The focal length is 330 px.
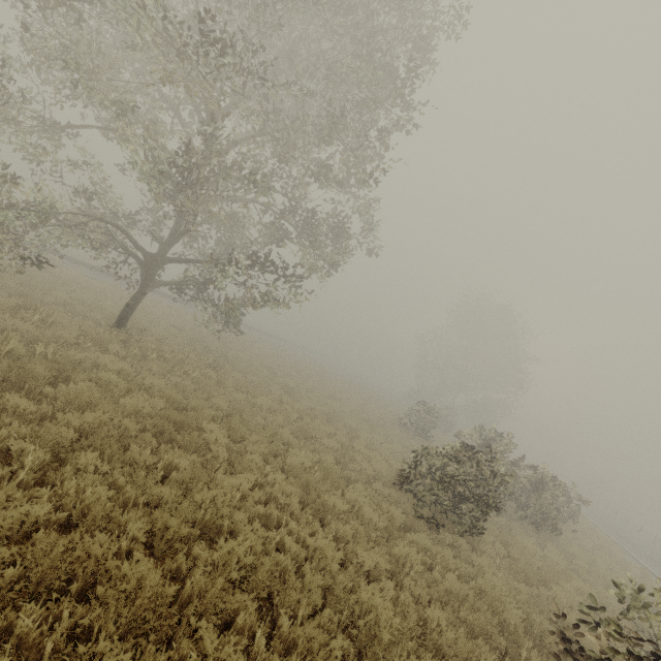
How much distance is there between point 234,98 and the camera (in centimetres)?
1308

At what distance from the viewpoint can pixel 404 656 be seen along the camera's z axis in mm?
4270

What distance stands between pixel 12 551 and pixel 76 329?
8.76 metres

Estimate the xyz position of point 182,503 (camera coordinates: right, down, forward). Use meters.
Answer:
(-2.56, 2.99, 5.71)

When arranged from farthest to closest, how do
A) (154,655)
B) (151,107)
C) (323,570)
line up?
(151,107) → (323,570) → (154,655)

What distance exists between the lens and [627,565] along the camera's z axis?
1702 centimetres

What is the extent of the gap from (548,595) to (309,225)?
14412mm

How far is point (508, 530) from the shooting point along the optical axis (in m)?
12.7

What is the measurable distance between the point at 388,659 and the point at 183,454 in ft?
16.4

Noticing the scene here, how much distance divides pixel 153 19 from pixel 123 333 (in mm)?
10211

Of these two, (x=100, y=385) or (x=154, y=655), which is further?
(x=100, y=385)

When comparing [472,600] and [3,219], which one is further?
[3,219]

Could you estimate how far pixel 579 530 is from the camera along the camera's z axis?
18.3m

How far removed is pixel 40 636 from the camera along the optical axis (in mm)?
3021

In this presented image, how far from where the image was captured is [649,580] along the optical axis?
13.8 meters

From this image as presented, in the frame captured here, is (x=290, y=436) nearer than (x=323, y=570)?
No

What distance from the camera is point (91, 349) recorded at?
1034 cm

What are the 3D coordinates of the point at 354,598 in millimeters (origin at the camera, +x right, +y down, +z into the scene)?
(392, 4324, 5332)

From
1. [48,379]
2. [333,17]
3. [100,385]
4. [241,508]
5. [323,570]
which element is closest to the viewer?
[323,570]

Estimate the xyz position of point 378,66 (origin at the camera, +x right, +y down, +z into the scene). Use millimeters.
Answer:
(1470, -8078, 10117)
